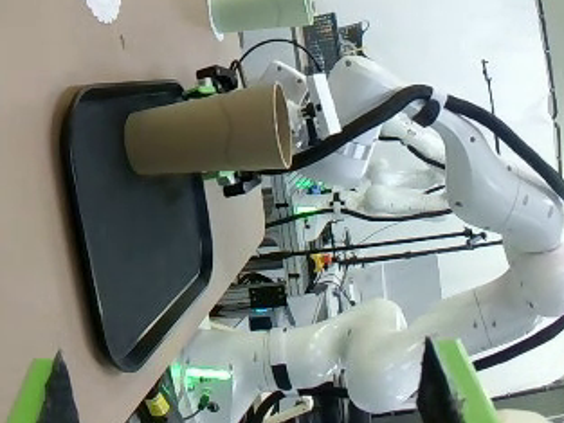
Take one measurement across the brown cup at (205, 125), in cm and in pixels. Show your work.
Real size ≈ 7.2 cm
Edge pixels: (201, 97), (213, 172)
Size in the image = sqrt((213 - 201)^2 + (172 - 97)^2) = 76 px
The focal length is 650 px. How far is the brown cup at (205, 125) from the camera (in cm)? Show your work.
Distance from the camera = focal length * real size / size in the image = 650 * 7.2 / 76 = 61.6 cm
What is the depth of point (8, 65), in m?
0.458
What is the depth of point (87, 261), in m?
0.523
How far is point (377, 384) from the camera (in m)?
0.973
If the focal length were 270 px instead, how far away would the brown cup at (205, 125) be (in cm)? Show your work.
Distance from the camera = focal length * real size / size in the image = 270 * 7.2 / 76 = 25.6 cm
